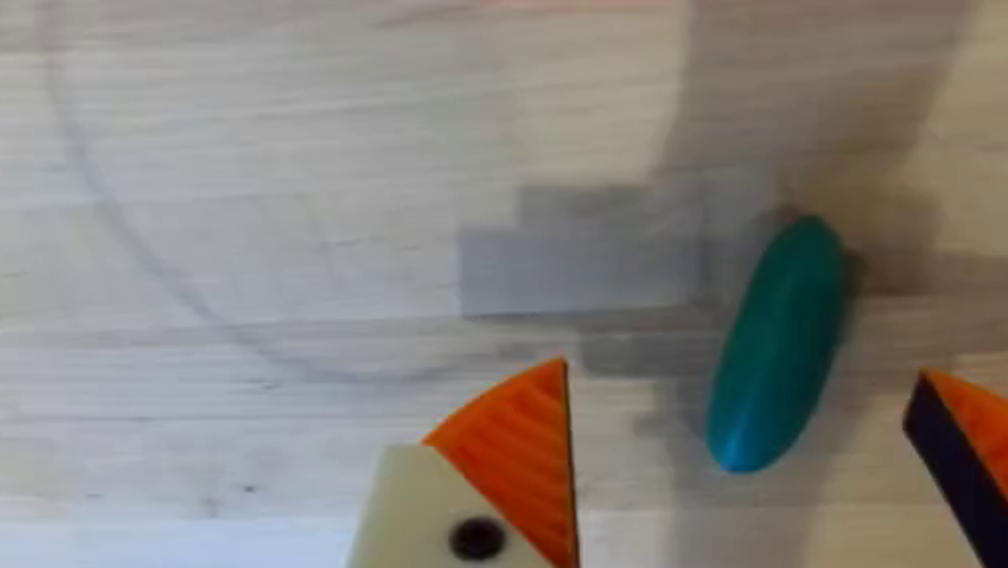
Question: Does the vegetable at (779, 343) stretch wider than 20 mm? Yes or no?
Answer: yes

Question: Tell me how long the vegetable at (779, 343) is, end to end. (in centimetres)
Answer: Somewhere around 8.7 cm.

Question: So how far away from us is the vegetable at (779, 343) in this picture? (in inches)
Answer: It's 8.4 in away.

